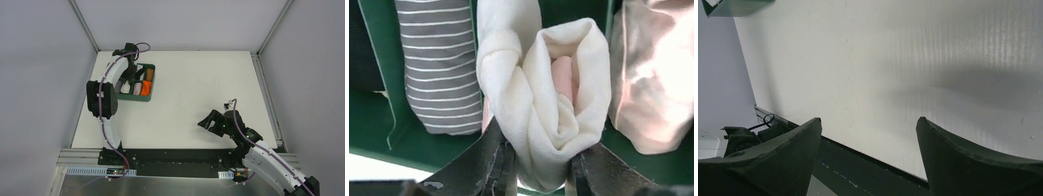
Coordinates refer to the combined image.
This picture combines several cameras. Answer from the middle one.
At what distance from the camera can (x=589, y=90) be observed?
0.376 ft

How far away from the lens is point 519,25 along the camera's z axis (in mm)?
113

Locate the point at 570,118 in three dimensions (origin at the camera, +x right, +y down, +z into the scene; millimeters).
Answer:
(14, 6, 109)

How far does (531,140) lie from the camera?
4.13 inches

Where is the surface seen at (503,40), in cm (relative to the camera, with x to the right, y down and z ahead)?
(-0.6, -1.8, 11.0)

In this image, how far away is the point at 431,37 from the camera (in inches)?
7.38

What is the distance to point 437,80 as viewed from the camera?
0.655 ft

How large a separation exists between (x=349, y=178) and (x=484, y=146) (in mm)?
440

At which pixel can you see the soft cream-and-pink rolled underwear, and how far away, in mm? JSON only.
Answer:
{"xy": [549, 94], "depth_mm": 106}

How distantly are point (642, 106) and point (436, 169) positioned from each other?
0.12m

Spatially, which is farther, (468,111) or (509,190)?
(468,111)

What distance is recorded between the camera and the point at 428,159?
0.22 m

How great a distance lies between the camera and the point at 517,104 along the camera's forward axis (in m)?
0.10

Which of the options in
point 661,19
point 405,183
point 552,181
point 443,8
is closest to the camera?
point 405,183

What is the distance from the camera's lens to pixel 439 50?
0.620ft

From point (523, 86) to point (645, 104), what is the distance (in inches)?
4.32

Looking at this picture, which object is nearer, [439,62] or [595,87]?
[595,87]
